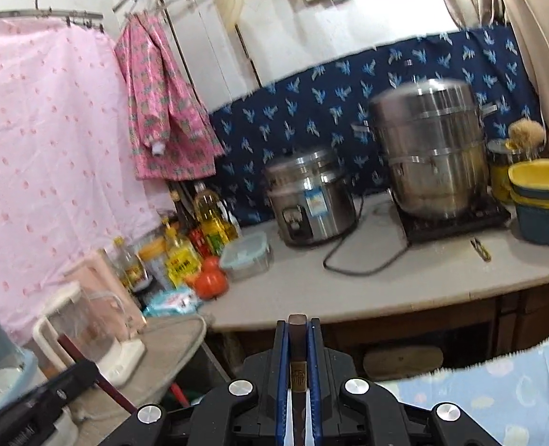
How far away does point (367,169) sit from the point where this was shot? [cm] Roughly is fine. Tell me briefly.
The depth is 104 cm.
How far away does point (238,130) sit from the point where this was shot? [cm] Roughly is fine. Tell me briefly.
The depth is 109 cm.
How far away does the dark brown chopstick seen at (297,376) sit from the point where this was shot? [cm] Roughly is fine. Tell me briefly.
The depth is 11 cm.
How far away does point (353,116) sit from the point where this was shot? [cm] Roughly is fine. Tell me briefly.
The depth is 94 cm.
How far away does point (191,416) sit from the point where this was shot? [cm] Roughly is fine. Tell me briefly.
The depth is 6 cm.
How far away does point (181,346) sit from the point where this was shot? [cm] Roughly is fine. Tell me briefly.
The depth is 58 cm.
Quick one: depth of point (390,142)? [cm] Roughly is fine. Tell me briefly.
It's about 64 cm away.
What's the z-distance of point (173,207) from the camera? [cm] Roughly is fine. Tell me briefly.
Looks like 112 cm.
